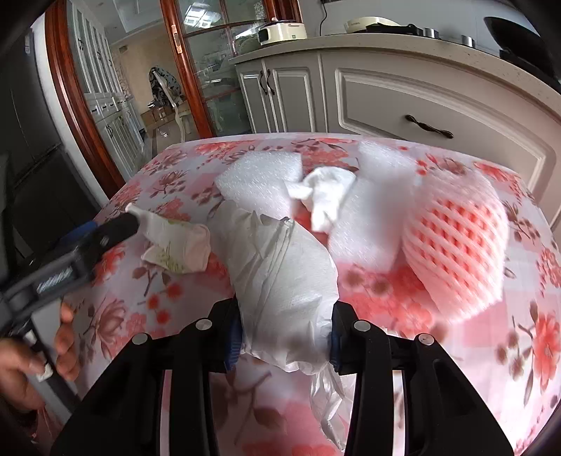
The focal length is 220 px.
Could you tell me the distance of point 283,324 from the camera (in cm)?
7.9

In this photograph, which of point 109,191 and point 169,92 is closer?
point 109,191

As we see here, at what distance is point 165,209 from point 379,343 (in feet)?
0.963

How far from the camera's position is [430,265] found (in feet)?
0.343

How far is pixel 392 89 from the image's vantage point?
15.19 inches

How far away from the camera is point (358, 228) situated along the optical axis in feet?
0.512

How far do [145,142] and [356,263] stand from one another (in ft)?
13.781

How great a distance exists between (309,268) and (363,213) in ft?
0.304

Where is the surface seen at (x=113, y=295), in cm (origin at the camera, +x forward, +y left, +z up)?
(18.1, 19.1, -7.2)

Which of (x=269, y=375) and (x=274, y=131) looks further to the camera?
(x=274, y=131)

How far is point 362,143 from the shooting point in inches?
6.49

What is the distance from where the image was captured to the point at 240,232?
9.1cm

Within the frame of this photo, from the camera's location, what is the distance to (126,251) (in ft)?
0.743

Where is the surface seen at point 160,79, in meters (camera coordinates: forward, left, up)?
(1.699, 1.376, 1.714)

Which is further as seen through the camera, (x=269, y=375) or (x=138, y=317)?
(x=138, y=317)

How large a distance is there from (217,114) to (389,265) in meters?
1.527

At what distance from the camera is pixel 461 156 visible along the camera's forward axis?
25.0 cm

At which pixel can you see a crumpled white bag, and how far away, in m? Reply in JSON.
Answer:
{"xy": [280, 274], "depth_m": 0.085}
